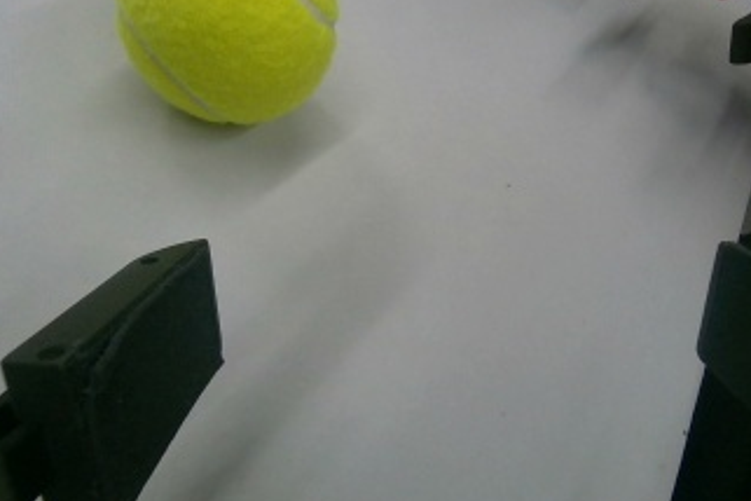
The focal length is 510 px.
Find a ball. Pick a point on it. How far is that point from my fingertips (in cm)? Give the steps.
Where the fingertips would meet: pixel (450, 262), depth ≈ 11.2 cm
Ball: pixel (228, 43), depth ≈ 13.6 cm
Ahead = object depth − fingertip depth = 13.6 − 11.2 = 2.4 cm
Right of the fingertips ≈ -5.7 cm
Down from the fingertips ≈ -5.8 cm
Total distance = √(ahead² + right² + down²) = √(2.4² + (-5.7)² + (-5.8)²) = 8.5 cm
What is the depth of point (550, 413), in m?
0.179
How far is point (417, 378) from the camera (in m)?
0.167
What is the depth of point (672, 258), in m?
0.239
